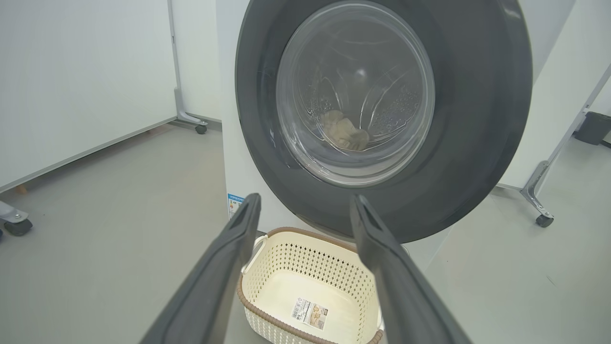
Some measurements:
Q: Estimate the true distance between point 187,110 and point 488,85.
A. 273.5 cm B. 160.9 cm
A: B
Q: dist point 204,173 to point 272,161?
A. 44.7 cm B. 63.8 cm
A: B
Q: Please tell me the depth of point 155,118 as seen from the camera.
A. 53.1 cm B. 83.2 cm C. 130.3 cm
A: C
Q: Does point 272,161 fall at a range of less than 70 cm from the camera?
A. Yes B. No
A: A
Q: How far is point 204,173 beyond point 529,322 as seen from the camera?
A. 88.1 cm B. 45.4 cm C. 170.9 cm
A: B
